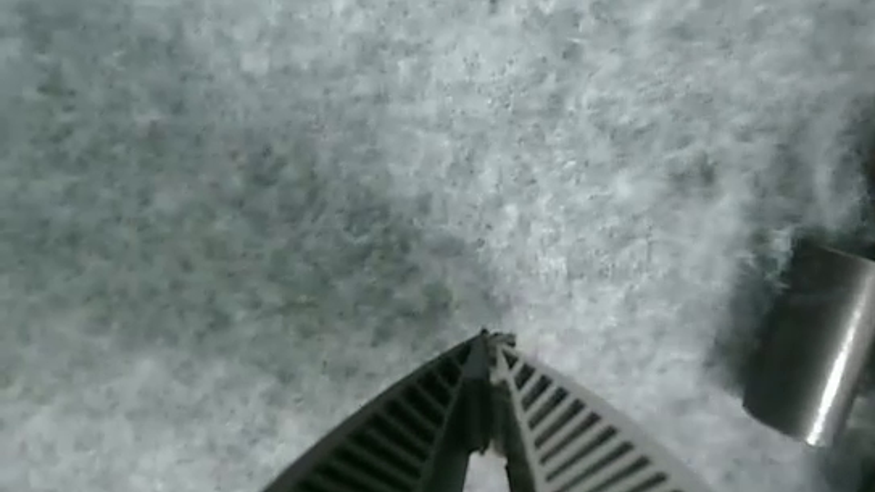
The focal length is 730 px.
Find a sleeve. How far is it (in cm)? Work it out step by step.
Position in the image: (817, 342)
Opposite edges: (780, 429), (850, 254)
Apparent size = √((850 - 780)² + (429 - 254)²) = 188 px
Real size ≈ 3.3 cm
Depth = focal length × real size / apparent size = 730 × 3.3 / 188 = 12.8 cm
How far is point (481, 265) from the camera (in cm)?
13.6
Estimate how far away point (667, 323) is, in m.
0.136
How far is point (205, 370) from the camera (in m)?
0.140
